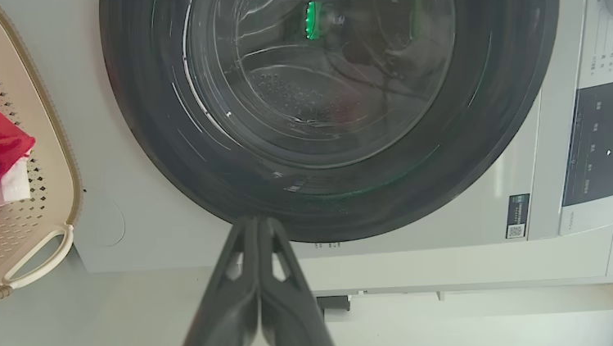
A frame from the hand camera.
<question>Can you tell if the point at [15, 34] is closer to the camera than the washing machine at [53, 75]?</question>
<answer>yes</answer>
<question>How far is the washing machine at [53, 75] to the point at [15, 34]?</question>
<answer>80 mm</answer>
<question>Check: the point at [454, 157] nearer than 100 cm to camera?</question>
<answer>yes</answer>
